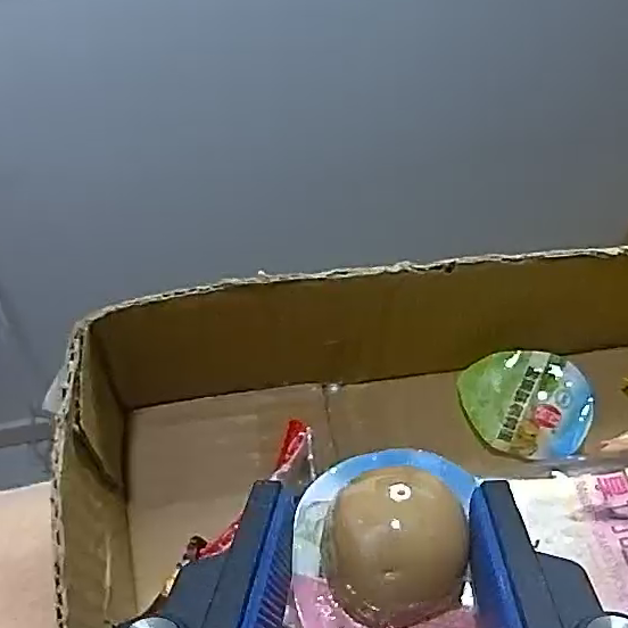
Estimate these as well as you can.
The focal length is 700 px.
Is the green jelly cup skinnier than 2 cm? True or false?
False.
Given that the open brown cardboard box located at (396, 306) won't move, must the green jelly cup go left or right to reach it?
Left.
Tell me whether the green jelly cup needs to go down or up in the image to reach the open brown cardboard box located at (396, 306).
Up.
